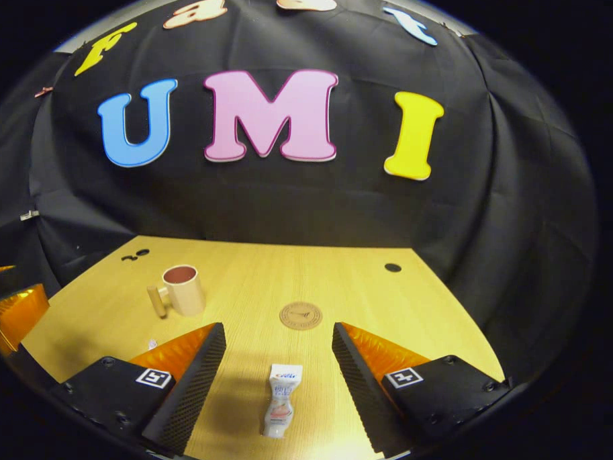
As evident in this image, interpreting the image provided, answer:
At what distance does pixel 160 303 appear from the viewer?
31.5cm

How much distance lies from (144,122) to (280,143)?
433 millimetres

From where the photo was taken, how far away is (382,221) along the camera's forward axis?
68.3 cm

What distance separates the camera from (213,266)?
0.58 m

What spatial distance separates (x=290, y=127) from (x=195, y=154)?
28.4cm

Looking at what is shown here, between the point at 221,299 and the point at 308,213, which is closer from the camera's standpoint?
the point at 221,299

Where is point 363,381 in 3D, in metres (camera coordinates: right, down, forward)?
(0.031, 0.080, 0.076)

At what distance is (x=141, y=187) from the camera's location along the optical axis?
56.4 cm

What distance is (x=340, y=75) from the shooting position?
0.45m

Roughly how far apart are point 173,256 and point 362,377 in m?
0.69

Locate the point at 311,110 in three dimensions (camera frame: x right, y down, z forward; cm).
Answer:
(2.8, -36.0, 49.6)

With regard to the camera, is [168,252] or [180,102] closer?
[180,102]

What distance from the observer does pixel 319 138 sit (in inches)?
21.24

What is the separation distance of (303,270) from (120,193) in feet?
2.38

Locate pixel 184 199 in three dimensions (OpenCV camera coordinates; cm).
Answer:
(-38.8, -11.6, 61.0)

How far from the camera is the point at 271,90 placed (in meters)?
0.46

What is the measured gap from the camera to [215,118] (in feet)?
1.56

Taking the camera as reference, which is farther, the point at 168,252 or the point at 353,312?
the point at 168,252

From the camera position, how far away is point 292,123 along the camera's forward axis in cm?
51.2

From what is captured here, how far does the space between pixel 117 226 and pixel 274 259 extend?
682 mm

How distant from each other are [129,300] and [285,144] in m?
0.62
